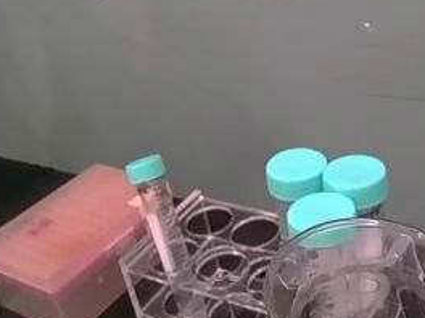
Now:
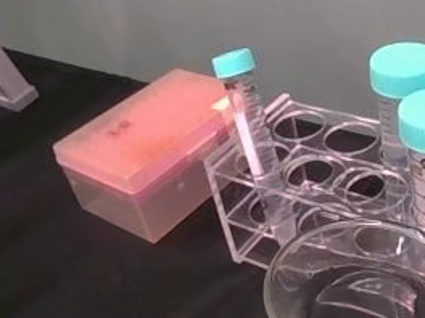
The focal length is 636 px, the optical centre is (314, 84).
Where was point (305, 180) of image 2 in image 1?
[218, 269]
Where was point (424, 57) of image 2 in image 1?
[312, 163]
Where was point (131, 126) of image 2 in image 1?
[51, 223]
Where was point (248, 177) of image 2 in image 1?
[160, 274]
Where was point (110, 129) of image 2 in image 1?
[30, 227]
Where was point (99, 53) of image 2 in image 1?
[21, 135]
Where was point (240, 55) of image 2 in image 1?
[152, 162]
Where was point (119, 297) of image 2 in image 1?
out of view
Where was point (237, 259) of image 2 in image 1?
out of view
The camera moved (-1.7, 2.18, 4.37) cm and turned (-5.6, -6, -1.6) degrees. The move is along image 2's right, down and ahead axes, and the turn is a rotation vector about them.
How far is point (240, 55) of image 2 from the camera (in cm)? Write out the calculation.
Same point in image 1: (152, 162)
Lens distortion: small
With the camera's turn undone = (152, 162) rotated by (5.6, 6, 1.6) degrees = (221, 95)
Parallax in y = 95 - 55 = 40 px
Pixels from centre = 95 - 84 = 11 px
Depth = (focal length * move down - pixels from centre * move ahead) / parallax = (636 * 2.18 - 11 * 4.37) / 40 = (1386.48 - 48.07) / 40 = 1338.41 / 40 = 33.5 cm
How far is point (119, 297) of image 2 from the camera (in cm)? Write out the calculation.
Same point in image 1: out of view, so can't triangulate
Depth: about 36.8 cm
